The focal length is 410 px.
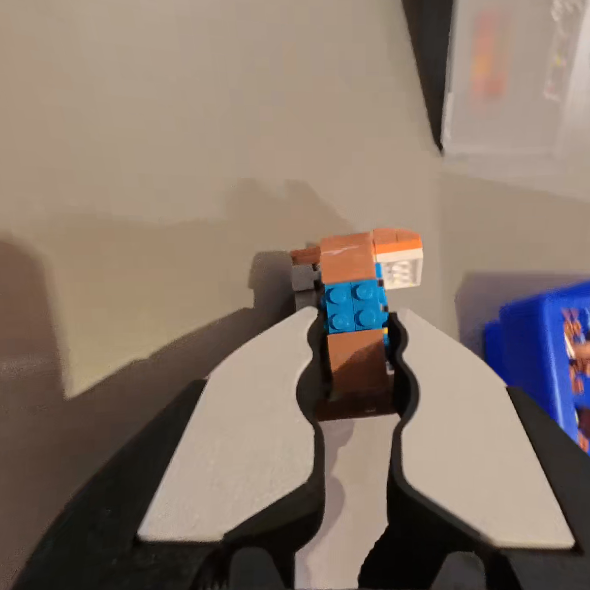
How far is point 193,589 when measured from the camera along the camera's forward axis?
56mm

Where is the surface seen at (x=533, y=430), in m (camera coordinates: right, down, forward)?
(0.049, 0.028, 0.074)

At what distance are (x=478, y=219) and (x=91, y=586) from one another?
24.2cm

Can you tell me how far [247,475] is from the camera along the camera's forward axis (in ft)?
0.235

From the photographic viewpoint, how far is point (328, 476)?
0.541 ft

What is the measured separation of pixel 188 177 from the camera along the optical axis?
16.7cm

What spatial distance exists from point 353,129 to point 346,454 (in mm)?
153

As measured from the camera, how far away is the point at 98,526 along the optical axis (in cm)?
6.6

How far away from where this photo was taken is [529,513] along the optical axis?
2.31 inches

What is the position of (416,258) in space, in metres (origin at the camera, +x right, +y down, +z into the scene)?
(0.043, -0.012, 0.139)

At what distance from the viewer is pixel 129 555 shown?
0.200 ft

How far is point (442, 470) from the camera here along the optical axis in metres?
0.068

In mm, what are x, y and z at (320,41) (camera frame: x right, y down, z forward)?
(15, -117, 207)

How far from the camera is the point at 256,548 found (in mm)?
58
